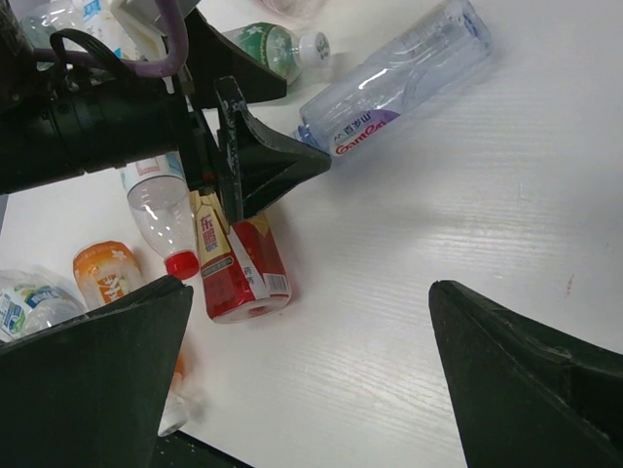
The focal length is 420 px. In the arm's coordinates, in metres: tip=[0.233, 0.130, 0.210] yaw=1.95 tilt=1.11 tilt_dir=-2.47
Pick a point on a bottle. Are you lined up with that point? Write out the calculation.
Bottle: pixel (431, 58)
Where the gripper would land if lowered vertically: (444, 292)
Gap right in the picture ≈ 0.005 m, ignoring height (the point only appears left of the landing spot because of the viewpoint)
Gap up in the picture ≈ 0.181 m
Picture right, in the arm's axes = (cos(yaw), sin(yaw)) = (cos(1.95), sin(1.95)) = (-0.370, 0.929)
Picture up, in the arm's axes = (-sin(yaw), cos(yaw)) = (-0.929, -0.370)
Move = gap right * picture right + gap up * picture up = 0.005 * (-0.370, 0.929) + 0.181 * (-0.929, -0.370) = (-0.170, -0.062) m
Target = tip + move = (0.233, 0.130) + (-0.170, -0.062) = (0.063, 0.068) m
Length of the move = sqrt((-0.170)^2 + (-0.062)^2) = 0.181 m
Lined up (within 0.02 m)? 0.181 >= 0.02, so no
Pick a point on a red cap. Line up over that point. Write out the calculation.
Red cap: pixel (182, 263)
Where the gripper would land if lowered vertically: (444, 292)
Gap right in the picture ≈ -0.244 m
Gap up in the picture ≈ 0.028 m
Picture right, in the arm's axes = (cos(yaw), sin(yaw)) = (cos(1.95), sin(1.95)) = (-0.370, 0.929)
Picture up, in the arm's axes = (-sin(yaw), cos(yaw)) = (-0.929, -0.370)
Move = gap right * picture right + gap up * picture up = -0.244 * (-0.370, 0.929) + 0.028 * (-0.929, -0.370) = (0.064, -0.237) m
Target = tip + move = (0.233, 0.130) + (0.064, -0.237) = (0.297, -0.107) m
Length of the move = sqrt(0.064^2 + (-0.237)^2) = 0.245 m
Already lined up (within 0.02 m)? 0.245 >= 0.02, so no
